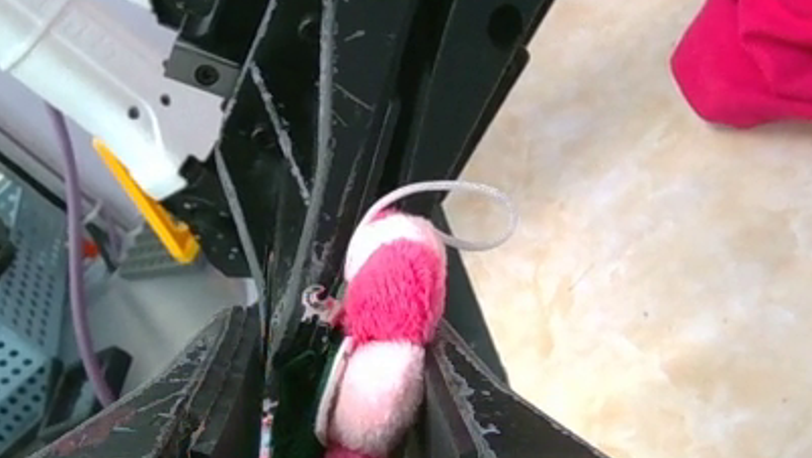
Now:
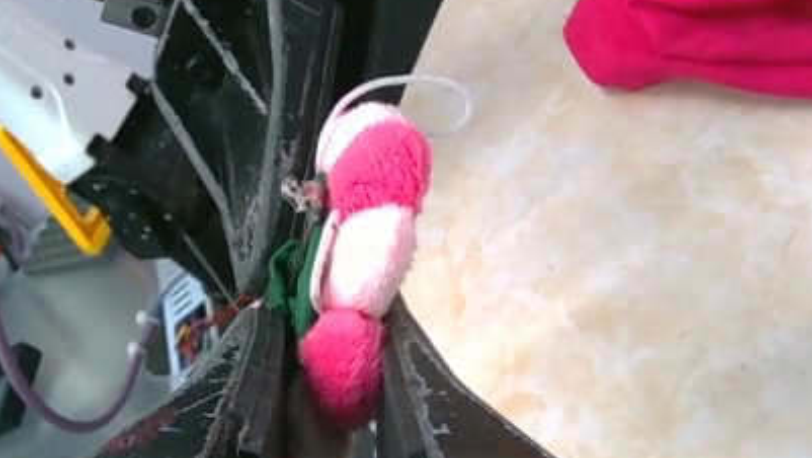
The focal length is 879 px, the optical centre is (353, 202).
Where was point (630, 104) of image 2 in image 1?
[740, 142]
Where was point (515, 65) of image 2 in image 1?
[617, 94]
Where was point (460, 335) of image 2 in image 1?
[547, 377]
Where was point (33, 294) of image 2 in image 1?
[128, 297]
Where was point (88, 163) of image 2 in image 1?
[179, 183]
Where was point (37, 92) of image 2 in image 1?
[134, 112]
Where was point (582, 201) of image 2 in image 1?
[682, 244]
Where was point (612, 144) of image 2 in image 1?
[718, 185]
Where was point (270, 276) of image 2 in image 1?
moved
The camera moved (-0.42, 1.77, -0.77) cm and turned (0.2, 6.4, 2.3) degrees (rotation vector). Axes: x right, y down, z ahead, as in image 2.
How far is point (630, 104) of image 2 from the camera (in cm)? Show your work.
In image 1: (740, 142)
Lens distortion: small
With the camera's turn undone = (740, 142) rotated by (-0.2, -6.4, -2.3) degrees = (625, 135)
Parallax in y = 135 - 104 = 31 px
Pixels from centre = 135 - 202 = -67 px
Depth = (focal length * move down - pixels from centre * move ahead) / parallax = (879 * 1.77 - (-67) * (-0.77)) / 31 = (1555.83 - 51.59) / 31 = 1504.24 / 31 = 48.5 cm
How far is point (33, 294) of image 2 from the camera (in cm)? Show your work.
In image 1: (128, 297)
Lens distortion: small
With the camera's turn undone = (128, 297) rotated by (-0.2, -6.4, -2.3) degrees = (24, 315)
Parallax in y = 315 - 294 = 21 px
Pixels from centre = 315 - 202 = 113 px
Depth = (focal length * move down - pixels from centre * move ahead) / parallax = (879 * 1.77 - 113 * (-0.77)) / 21 = (1555.83 - (-87.01)) / 21 = 1642.84 / 21 = 78.2 cm
